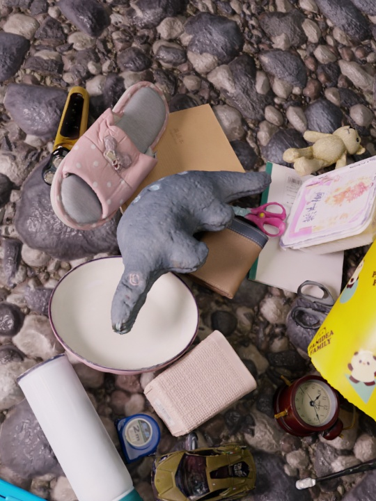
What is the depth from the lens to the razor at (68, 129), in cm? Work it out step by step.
Edges: (81, 86), (49, 184)
Physical size across the view ≈ 14.7 cm
Apparent size = √((81 − 49)² + (184 − 86)²) = 103 px
Focal length ≈ 640 px
Depth = focal length × physical size / apparent size = 640 × 14.7 / 103 = 91.3 cm
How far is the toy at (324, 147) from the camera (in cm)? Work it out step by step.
Edges: (282, 158), (360, 139)
Physical size across the view ≈ 13.1 cm
Apparent size = √((360 − 282)² + (158 − 139)²) = 80 px
Depth = focal length × physical size / apparent size = 640 × 13.1 / 80 = 104.8 cm
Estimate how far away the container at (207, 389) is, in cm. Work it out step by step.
Edges: (157, 414), (239, 356)
Physical size across the view ≈ 13.0 cm
Apparent size = √((239 − 157)² + (414 − 356)²) = 100 px
Depth = focal length × physical size / apparent size = 640 × 13.0 / 100 = 83.2 cm
